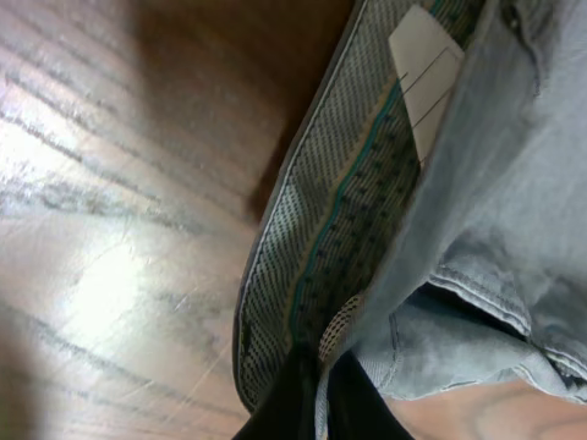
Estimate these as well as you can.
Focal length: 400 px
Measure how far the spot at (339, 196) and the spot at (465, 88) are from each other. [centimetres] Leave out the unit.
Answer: 5
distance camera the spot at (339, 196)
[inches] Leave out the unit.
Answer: 5
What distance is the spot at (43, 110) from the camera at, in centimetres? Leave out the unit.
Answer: 11
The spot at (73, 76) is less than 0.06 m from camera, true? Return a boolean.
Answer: false
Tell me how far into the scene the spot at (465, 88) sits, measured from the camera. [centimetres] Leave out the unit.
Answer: 11
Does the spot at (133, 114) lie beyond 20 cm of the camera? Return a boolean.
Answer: false
